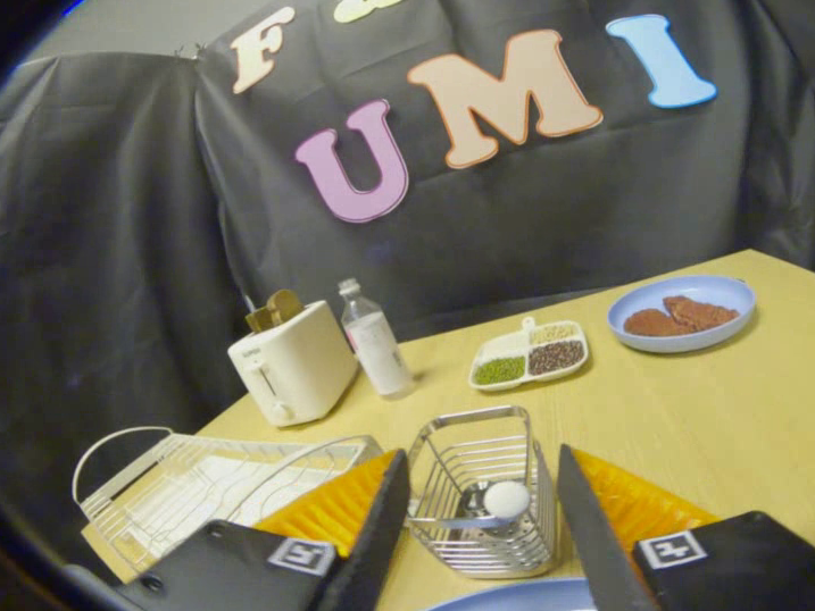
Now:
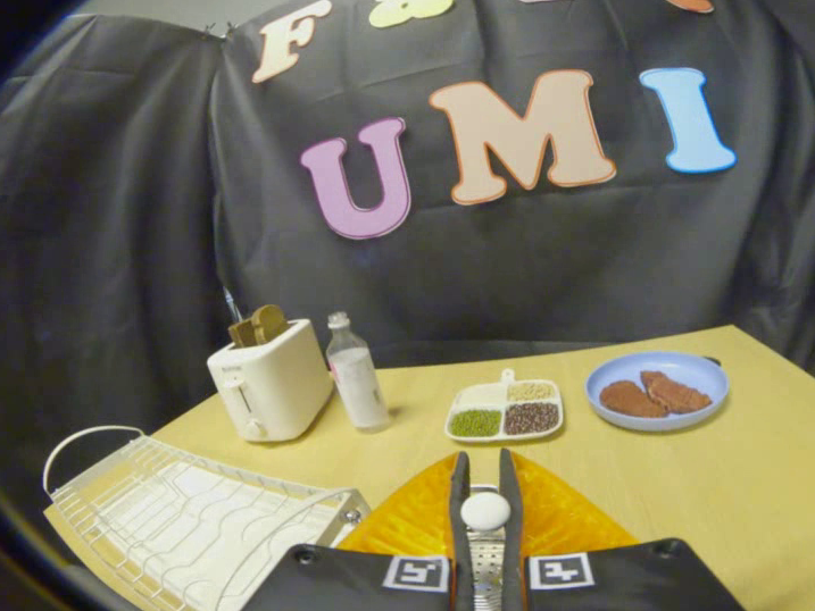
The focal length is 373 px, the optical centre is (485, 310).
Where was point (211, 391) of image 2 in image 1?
[241, 385]
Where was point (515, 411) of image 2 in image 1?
[538, 353]
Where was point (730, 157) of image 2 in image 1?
[710, 88]
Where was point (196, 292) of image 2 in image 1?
[215, 298]
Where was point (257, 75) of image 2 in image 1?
[237, 86]
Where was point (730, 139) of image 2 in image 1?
[706, 72]
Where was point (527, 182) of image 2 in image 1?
[518, 137]
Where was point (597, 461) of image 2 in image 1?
[630, 388]
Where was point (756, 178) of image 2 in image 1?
[741, 105]
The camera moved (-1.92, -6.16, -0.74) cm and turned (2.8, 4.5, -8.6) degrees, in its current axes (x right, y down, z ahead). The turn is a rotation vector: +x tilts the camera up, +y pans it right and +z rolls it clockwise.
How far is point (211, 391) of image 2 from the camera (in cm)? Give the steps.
In image 1: (241, 385)
Lens distortion: too large to triangulate
Depth by eye ≈ 90.3 cm
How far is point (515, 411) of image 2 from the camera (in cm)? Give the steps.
In image 1: (538, 353)
Lens distortion: too large to triangulate
Depth by eye ≈ 47.8 cm
